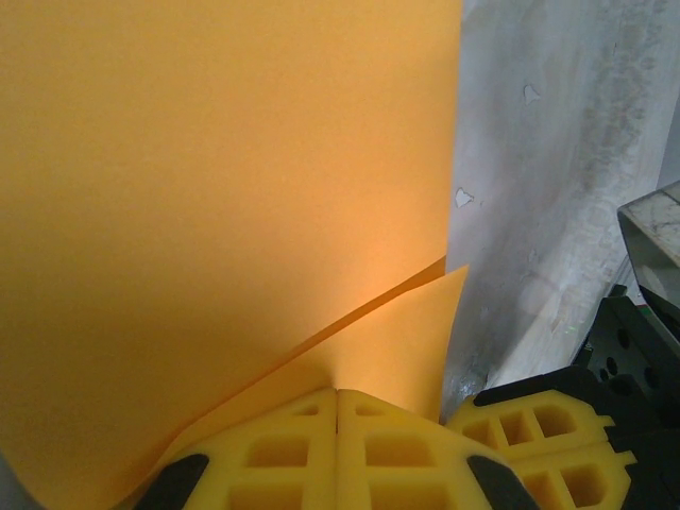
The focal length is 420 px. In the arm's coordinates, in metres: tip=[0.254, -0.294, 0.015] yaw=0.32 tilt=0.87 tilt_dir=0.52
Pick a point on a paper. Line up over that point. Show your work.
Paper: pixel (225, 175)
Spot straight below the gripper: (329, 406)
Offset right in the image ≈ -0.024 m
Offset up in the image ≈ 0.053 m
Image right, in the arm's axes = (cos(yaw), sin(yaw)) = (cos(0.32), sin(0.32)) = (0.949, 0.315)
Image up, in the arm's axes = (-sin(yaw), cos(yaw)) = (-0.315, 0.949)
Move = offset right × image right + offset up × image up = -0.024 × (0.949, 0.315) + 0.053 × (-0.315, 0.949) = (-0.039, 0.043) m
Target = tip + move = (0.254, -0.294) + (-0.039, 0.043) = (0.215, -0.251) m
Length of the move = √((-0.039)² + 0.043²) = 0.058 m
Lined up already (within 0.02 m)? 0.058 ≥ 0.02, so no
